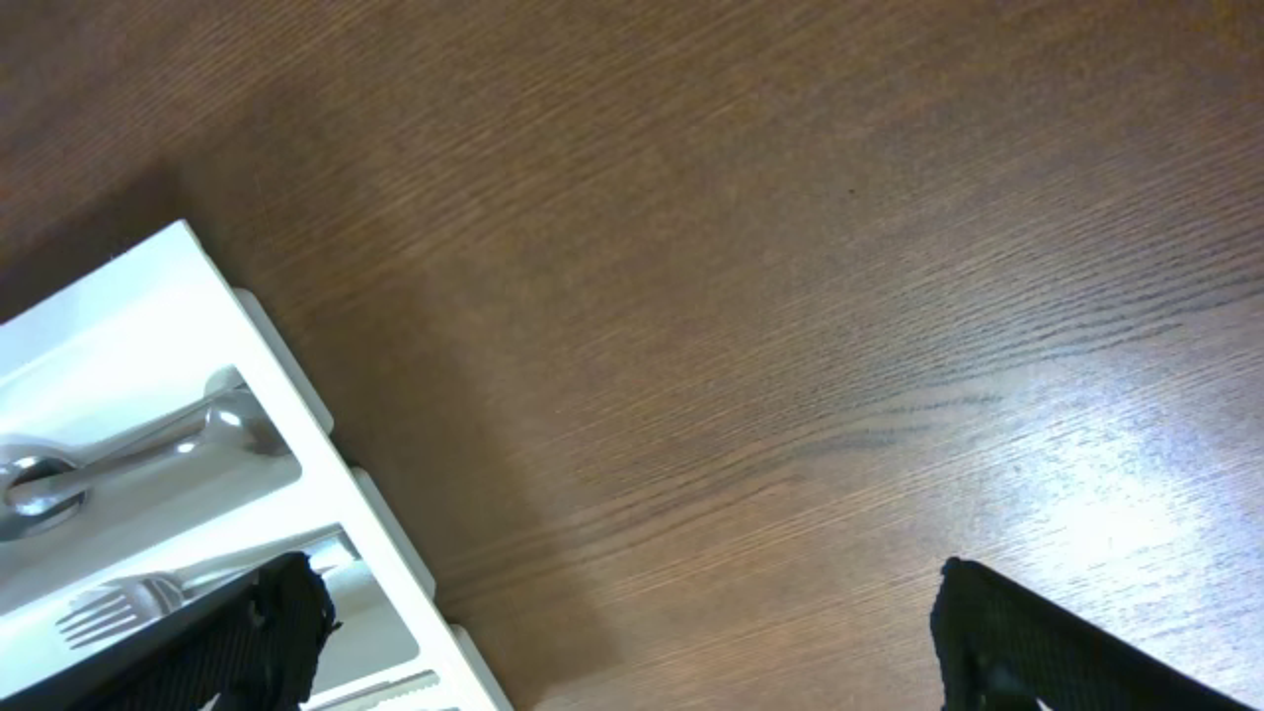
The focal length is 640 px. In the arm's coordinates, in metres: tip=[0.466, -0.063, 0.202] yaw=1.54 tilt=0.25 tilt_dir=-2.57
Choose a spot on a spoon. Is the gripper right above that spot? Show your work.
Spoon: at (226, 421)
Going straight down, the gripper lands at: (694, 328)
Offset right in the image ≈ -0.250 m
Offset up in the image ≈ -0.059 m
Image right, in the arm's axes = (cos(yaw), sin(yaw)) = (cos(1.54), sin(1.54)) = (0.031, 1.000)
Image up, in the arm's axes = (-sin(yaw), cos(yaw)) = (-1.000, 0.031)
Move = offset right × image right + offset up × image up = -0.250 × (0.031, 1.000) + (-0.059) × (-1.000, 0.031) = (0.051, -0.252) m
Goal = tip + move = (0.466, -0.063) + (0.051, -0.252) = (0.517, -0.315) m
Distance to move = √(0.051² + (-0.252)²) = 0.257 m
Lined up (within 0.02 m)? 0.257 ≥ 0.02, so no
